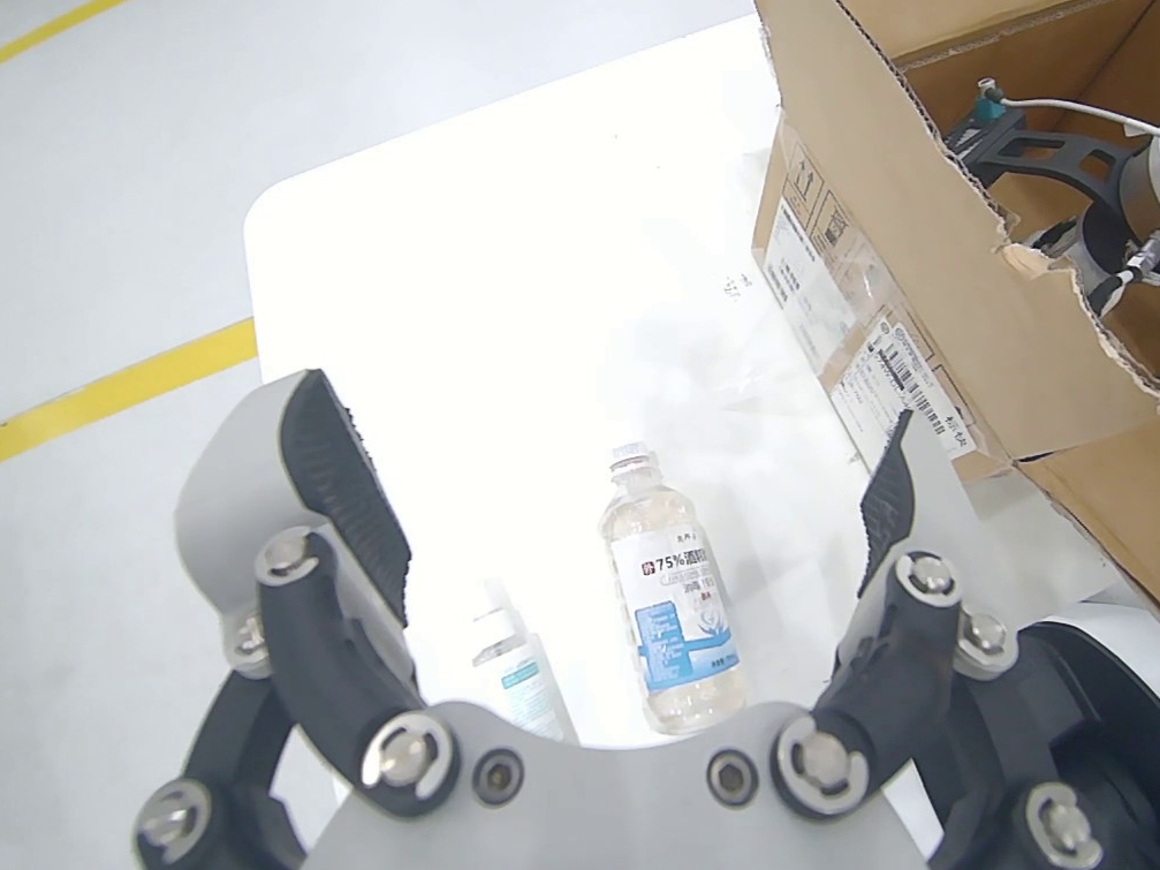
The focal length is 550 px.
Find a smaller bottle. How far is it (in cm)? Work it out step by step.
Position in the image: (510, 664)
Endpoints: (481, 679), (544, 654)
Apparent size = sqrt((544 - 481)^2 + (679 - 654)^2) = 68 px
Real size: about 4.3 cm
Depth = focal length * real size / apparent size = 550 * 4.3 / 68 = 34.8 cm
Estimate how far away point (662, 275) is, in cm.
47.3
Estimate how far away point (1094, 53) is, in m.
0.379
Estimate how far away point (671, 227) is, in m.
0.488
